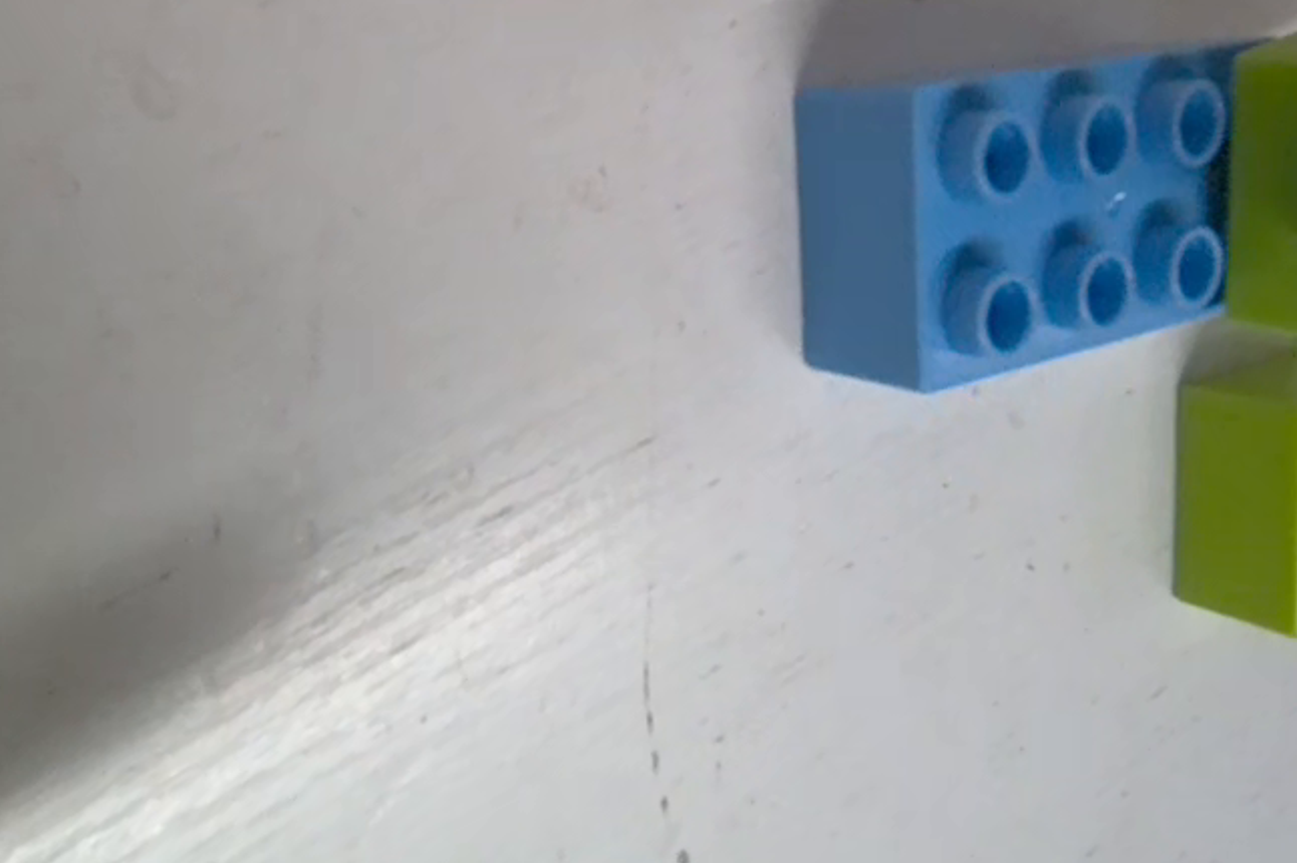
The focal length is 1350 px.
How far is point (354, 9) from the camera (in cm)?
12.7
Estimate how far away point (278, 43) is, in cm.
12.4
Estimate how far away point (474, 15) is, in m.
0.133
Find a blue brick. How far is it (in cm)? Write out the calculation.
Pixel: (1016, 201)
Endpoints: (1008, 73), (1040, 362)
Span in pixels = √((1040 - 1008)² + (362 - 73)²) = 291 px
Actual span ≈ 3.1 cm
Distance from the camera = focal length × actual span / span in pixels = 1350 × 3.1 / 291 = 14.4 cm
